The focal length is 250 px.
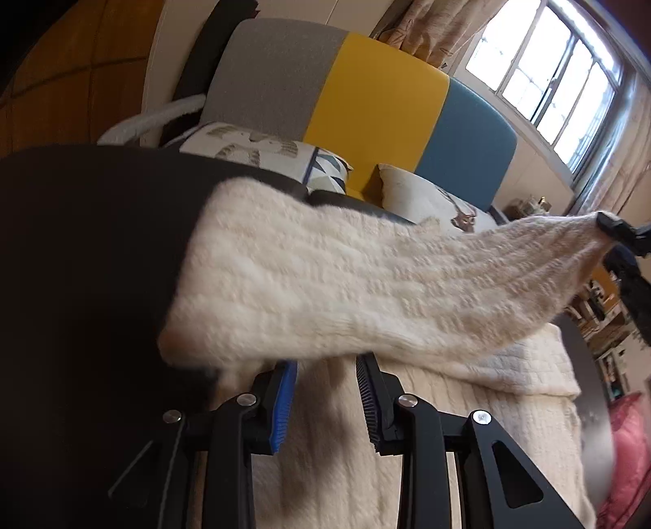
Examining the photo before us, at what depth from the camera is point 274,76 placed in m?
0.577

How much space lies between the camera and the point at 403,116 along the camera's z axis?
648 millimetres

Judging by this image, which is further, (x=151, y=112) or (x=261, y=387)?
(x=151, y=112)

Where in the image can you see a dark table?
(90, 265)

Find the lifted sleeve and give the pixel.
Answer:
(366, 285)

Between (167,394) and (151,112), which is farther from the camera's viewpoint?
(151,112)

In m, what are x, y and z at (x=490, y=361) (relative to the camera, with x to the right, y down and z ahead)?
(0.147, 0.068, 0.179)

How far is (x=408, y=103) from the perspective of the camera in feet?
2.028

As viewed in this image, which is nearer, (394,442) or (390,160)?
(394,442)

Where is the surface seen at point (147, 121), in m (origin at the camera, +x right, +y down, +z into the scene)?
(-0.427, -0.397, 0.393)

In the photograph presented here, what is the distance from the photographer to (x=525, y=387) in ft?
0.589

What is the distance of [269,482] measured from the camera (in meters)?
0.090

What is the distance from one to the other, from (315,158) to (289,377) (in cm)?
61.5

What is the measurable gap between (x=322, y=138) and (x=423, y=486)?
84.6cm

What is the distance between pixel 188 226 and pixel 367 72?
762 mm

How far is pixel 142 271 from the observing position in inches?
6.11

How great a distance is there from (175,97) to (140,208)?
861 millimetres

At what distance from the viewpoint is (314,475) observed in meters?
0.099

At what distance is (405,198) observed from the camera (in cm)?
65.0
